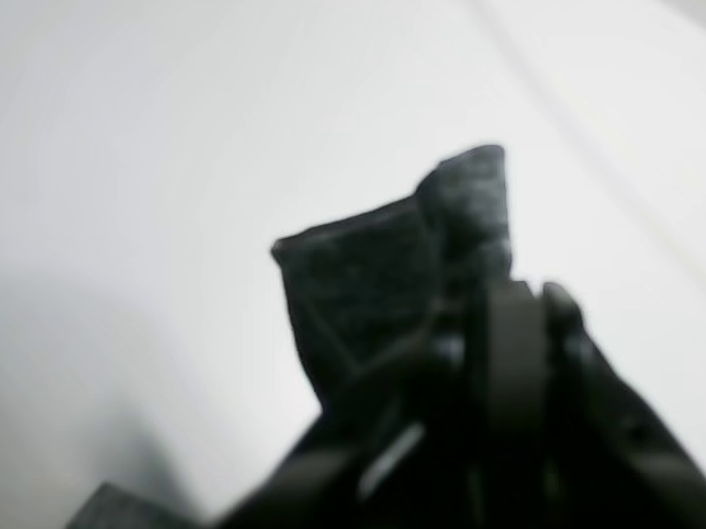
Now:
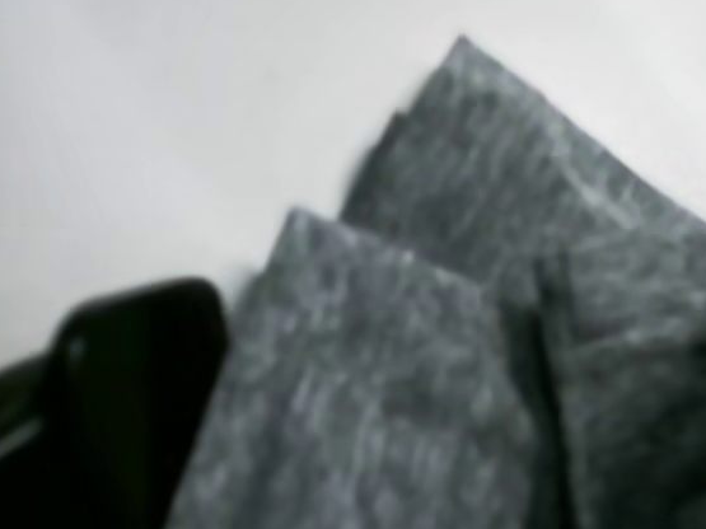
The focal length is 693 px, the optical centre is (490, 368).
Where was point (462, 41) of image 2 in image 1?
[103, 488]
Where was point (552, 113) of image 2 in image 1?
[172, 523]
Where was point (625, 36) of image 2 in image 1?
[249, 445]
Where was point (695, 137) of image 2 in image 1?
hidden
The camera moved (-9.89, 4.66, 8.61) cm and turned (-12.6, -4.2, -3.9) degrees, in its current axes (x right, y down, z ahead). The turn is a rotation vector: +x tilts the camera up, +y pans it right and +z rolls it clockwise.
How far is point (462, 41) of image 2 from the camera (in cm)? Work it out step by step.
In image 1: (103, 488)
Lens distortion: small
With the camera's turn undone = (103, 488) rotated by (12.6, 4.2, 3.9) degrees = (169, 309)
Disparity in x = 169 − 462 = -293 px
Pixels from centre = 169 − 490 = -321 px
Depth = (focal length × move right − pixels from centre × move ahead) ÷ disparity = (693 × (-9.89) − (-321) × 8.61) ÷ (-293) = (-6853.77 − (-2763.81)) ÷ (-293) = -4089.96 ÷ (-293) = 14.0 cm
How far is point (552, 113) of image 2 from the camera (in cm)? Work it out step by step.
In image 1: (172, 523)
Lens distortion: small
With the camera's turn undone = (172, 523) rotated by (12.6, 4.2, 3.9) degrees = (233, 347)
Disparity in x = 233 − 552 = -319 px
Pixels from centre = 233 − 490 = -257 px
Depth = (focal length × move right − pixels from centre × move ahead) ÷ disparity = (693 × (-9.89) − (-257) × 8.61) ÷ (-319) = (-6853.77 − (-2212.77)) ÷ (-319) = -4641 ÷ (-319) = 14.5 cm
